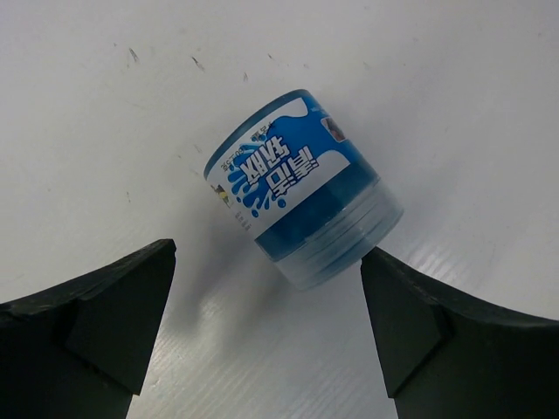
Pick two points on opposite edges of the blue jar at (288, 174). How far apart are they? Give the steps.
True span ≈ 6.8 cm
Endpoints: (245, 121), (358, 259)
Span in the image = √((358 - 245)² + (259 - 121)²) = 178 px
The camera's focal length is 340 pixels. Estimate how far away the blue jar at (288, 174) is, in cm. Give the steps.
Depth = focal length · true span / span in the image = 340 · 6.8 / 178 = 13.0 cm
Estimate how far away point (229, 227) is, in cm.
19.1
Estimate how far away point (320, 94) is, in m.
0.20
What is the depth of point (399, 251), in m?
0.20
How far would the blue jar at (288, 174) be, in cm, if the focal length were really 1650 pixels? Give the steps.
Depth = focal length · true span / span in the image = 1650 · 6.8 / 178 = 63.0 cm
